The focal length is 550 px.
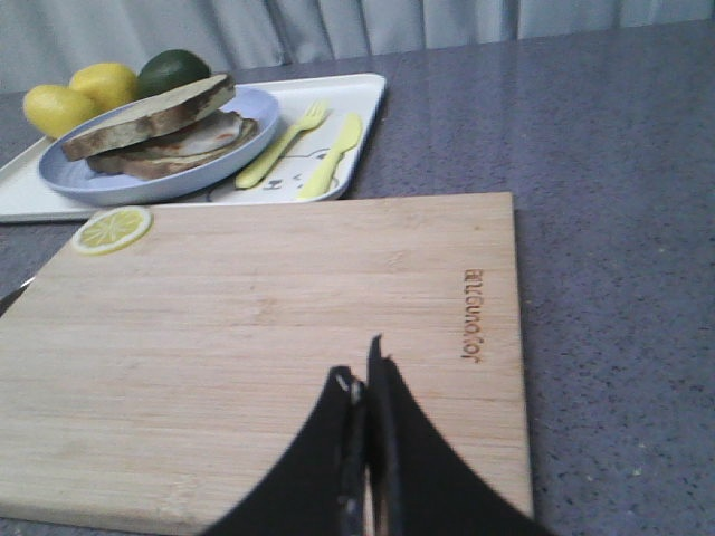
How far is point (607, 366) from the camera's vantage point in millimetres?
272

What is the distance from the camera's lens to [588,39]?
25.18 inches

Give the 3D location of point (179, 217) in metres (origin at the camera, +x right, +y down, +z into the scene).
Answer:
(-0.135, -0.029, 0.426)

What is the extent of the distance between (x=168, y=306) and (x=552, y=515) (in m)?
0.238

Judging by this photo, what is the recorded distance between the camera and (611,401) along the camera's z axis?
256 mm

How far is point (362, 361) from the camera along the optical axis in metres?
0.277

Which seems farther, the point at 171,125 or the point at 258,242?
the point at 171,125

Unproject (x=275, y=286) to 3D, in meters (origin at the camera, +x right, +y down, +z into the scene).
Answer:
(-0.048, 0.019, 0.337)

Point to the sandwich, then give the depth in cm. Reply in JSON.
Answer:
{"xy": [158, 134], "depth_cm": 45.7}

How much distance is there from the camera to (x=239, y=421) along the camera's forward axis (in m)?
0.261

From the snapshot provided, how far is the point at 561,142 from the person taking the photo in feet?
1.501

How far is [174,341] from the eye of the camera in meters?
0.313

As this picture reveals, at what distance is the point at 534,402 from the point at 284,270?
16.7 centimetres

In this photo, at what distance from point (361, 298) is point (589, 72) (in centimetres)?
40.4

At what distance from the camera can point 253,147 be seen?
1.575 feet

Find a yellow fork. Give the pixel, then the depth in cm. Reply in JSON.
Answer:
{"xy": [280, 146], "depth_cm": 51.7}

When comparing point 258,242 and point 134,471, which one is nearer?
point 134,471

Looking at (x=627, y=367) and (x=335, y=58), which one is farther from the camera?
(x=335, y=58)

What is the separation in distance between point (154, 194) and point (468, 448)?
32.9cm
